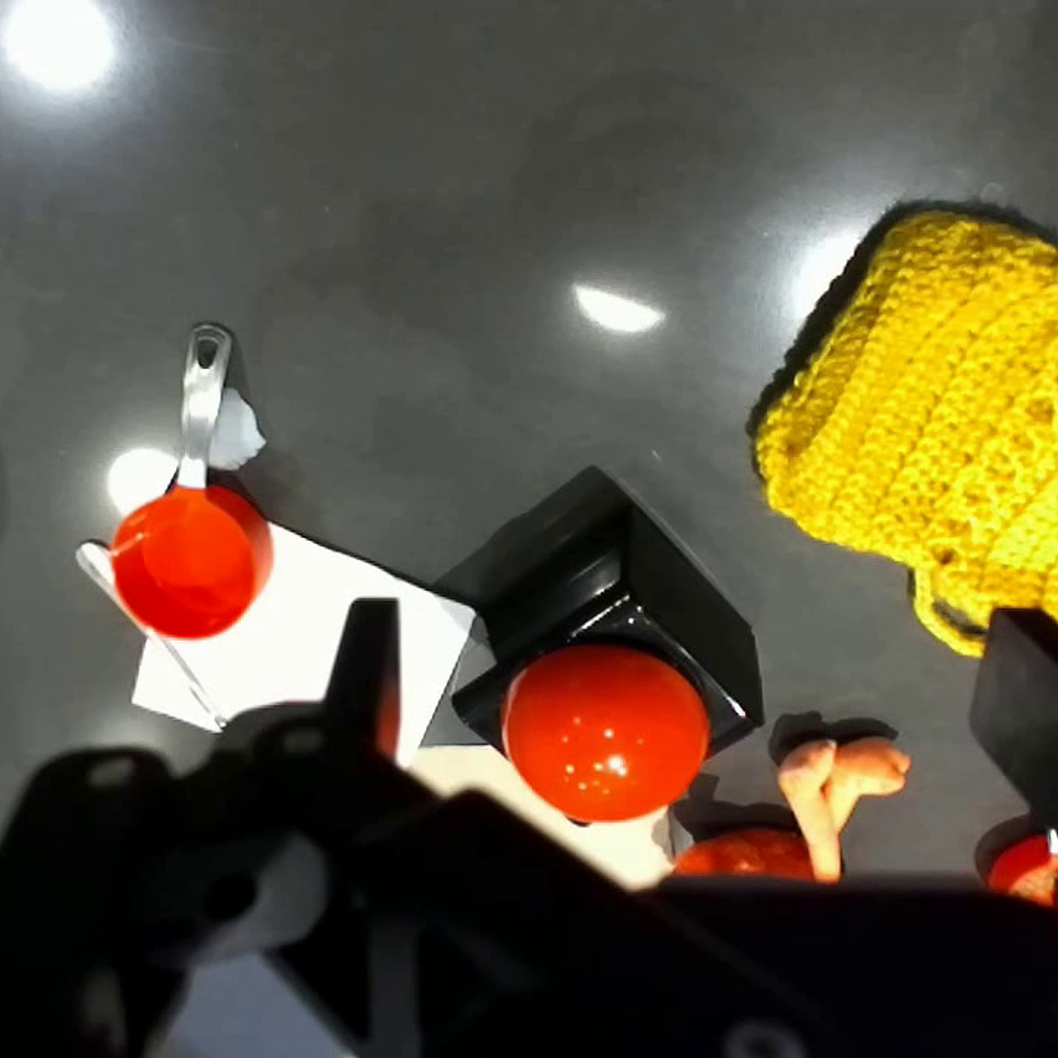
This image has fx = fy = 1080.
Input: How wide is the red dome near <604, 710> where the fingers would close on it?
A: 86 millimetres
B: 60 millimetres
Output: A
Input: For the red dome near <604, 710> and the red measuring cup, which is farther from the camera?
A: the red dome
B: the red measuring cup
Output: B
